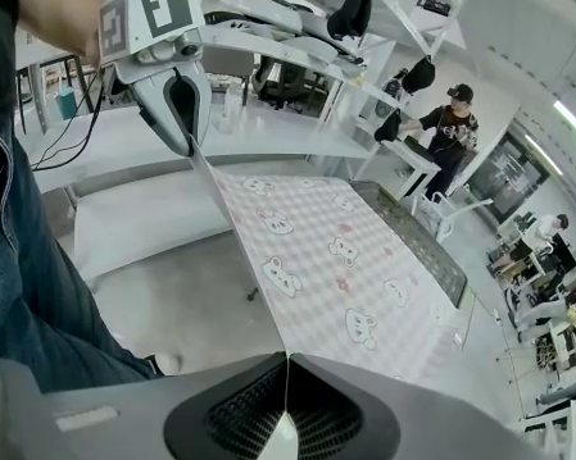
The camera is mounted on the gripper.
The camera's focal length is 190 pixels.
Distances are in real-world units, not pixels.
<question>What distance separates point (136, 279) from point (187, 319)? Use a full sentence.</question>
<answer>Between point (136, 279) and point (187, 319), the distance is 38.0cm.</answer>
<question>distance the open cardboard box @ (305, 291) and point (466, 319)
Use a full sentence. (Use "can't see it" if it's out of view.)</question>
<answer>can't see it</answer>
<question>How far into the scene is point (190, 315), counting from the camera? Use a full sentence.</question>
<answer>The distance between the camera and point (190, 315) comes out to 86.1cm.</answer>
